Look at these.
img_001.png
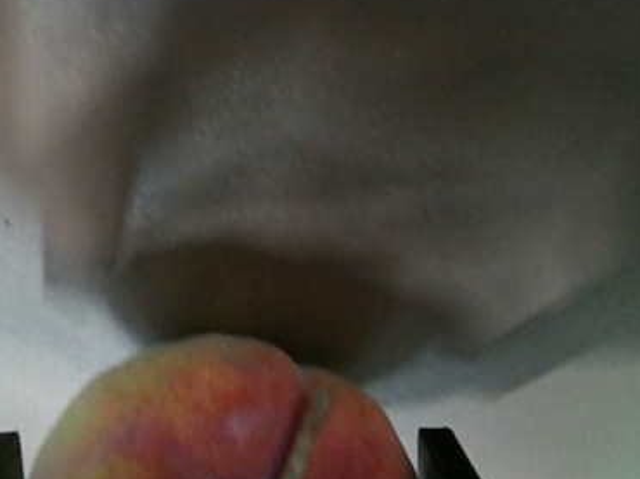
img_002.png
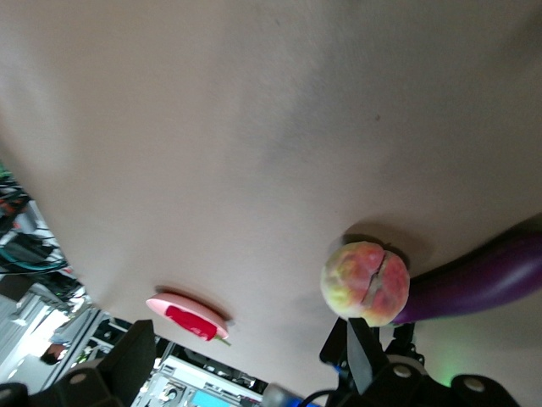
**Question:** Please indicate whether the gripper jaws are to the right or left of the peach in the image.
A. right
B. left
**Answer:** B.

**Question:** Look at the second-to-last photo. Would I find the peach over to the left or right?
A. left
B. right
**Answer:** A.

